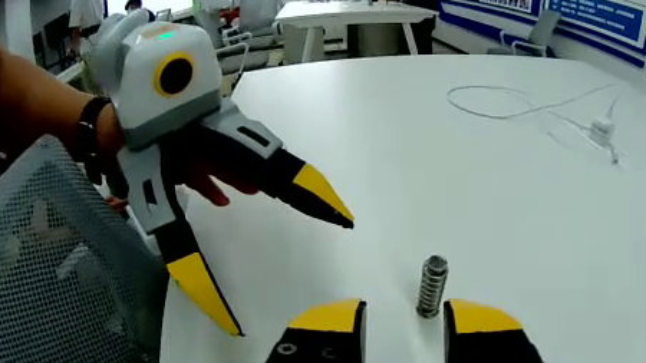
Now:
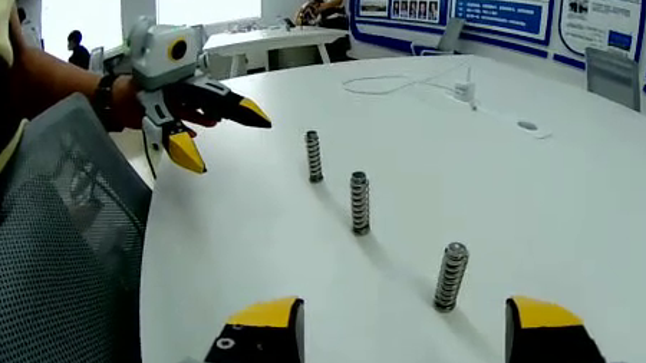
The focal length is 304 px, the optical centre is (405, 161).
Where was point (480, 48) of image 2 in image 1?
[574, 46]
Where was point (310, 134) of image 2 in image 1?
[435, 266]
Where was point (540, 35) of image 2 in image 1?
[639, 42]
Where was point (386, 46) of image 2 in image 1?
[474, 31]
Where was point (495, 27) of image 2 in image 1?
[592, 27]
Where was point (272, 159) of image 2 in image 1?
[352, 248]
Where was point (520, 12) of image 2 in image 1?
[619, 13]
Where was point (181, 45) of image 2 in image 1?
[181, 67]
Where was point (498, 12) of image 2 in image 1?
[596, 10]
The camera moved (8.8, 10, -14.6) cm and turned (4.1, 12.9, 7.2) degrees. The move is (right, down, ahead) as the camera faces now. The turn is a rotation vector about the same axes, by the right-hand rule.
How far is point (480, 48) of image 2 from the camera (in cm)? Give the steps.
In image 1: (574, 46)
Lens distortion: too large to triangulate
Depth ≈ 265.3 cm
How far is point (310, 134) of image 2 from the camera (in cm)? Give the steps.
In image 1: (435, 266)
Lens distortion: small
Corrected for the turn = (435, 266) rotated by (-4.1, -12.9, -7.2) degrees = (381, 290)
Shift in y = 290 - 134 = 156 px
Pixels from centre = 290 - 161 = 129 px
Depth = (focal length * move down - pixels from centre * move ahead) / shift = (304 * 10 - 129 * (-14.6)) / 156 = (3040 - (-1883.4)) / 156 = 4923.4 / 156 = 31.6 cm
